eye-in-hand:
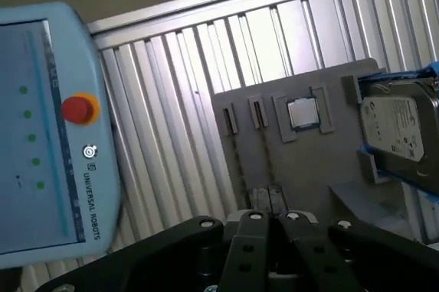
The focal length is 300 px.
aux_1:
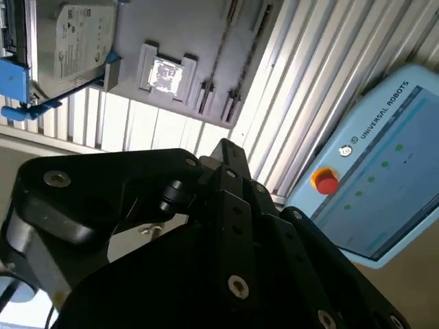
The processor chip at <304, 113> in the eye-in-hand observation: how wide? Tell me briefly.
Best guess: 3.3 centimetres.
